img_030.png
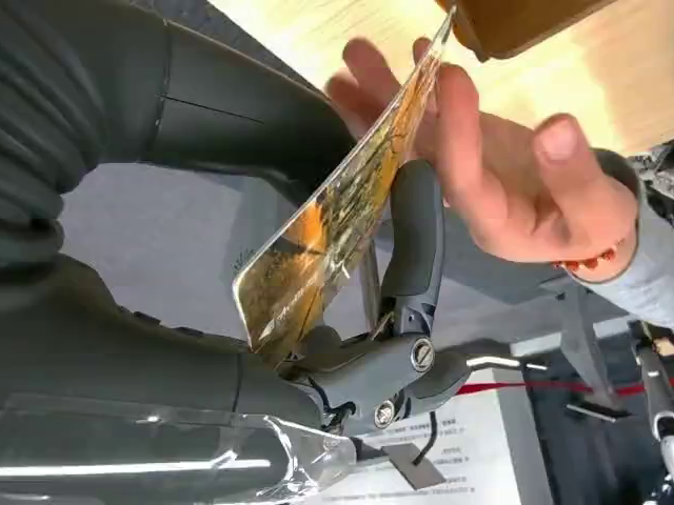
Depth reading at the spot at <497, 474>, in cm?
465 centimetres.
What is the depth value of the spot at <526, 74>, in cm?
36 centimetres.
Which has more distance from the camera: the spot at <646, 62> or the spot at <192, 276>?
The spot at <192, 276>.
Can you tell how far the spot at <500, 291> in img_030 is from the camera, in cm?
351 centimetres.
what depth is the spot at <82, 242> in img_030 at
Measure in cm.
209 centimetres.
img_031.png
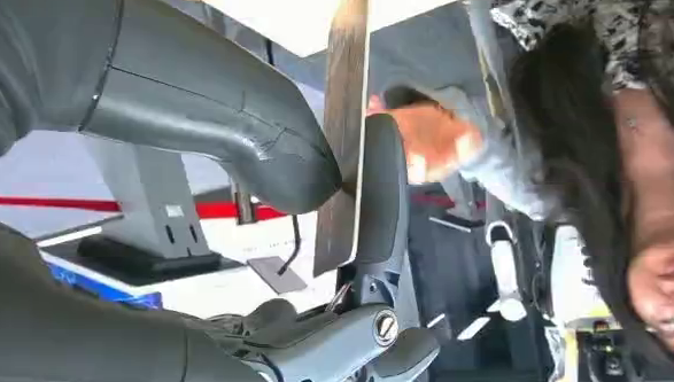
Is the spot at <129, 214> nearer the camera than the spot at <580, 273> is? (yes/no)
Yes.
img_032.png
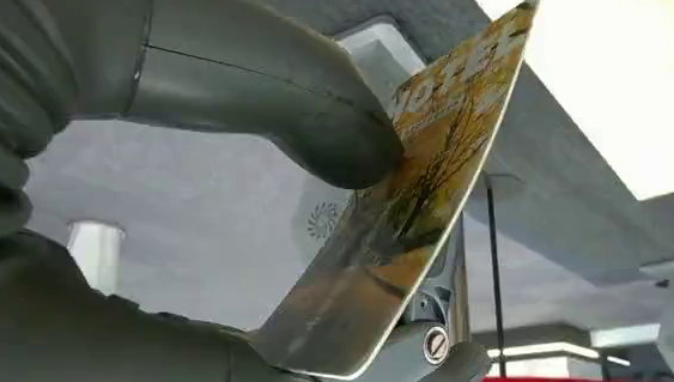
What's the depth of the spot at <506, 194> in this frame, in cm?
231 centimetres.
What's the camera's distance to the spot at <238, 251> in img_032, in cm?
298 centimetres.
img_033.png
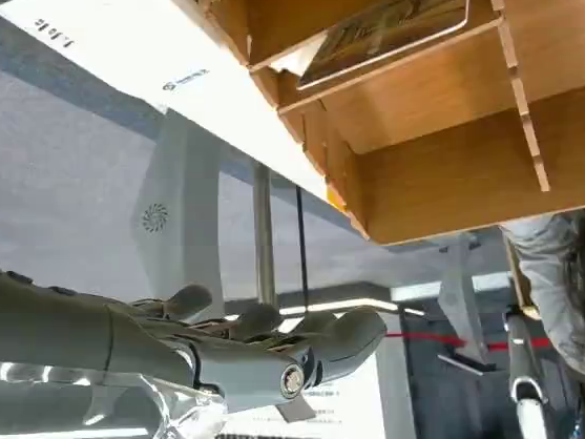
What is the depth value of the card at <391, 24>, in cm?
15 centimetres.
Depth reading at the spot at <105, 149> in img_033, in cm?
194 centimetres.
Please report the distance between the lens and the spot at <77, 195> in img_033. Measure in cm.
236 centimetres.
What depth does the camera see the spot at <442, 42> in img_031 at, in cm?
289 centimetres.
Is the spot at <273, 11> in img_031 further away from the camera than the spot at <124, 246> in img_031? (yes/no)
No.
